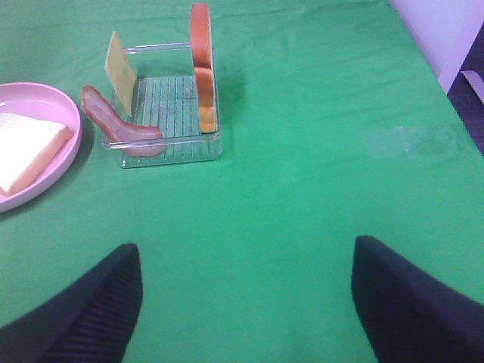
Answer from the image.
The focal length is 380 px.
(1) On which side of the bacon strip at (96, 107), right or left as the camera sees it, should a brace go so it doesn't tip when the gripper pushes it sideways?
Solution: left
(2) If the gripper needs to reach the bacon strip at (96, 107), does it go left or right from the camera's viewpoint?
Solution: left
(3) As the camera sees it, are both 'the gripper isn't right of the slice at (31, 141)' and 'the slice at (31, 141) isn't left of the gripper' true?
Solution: no
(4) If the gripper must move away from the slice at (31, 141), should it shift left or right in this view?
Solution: right
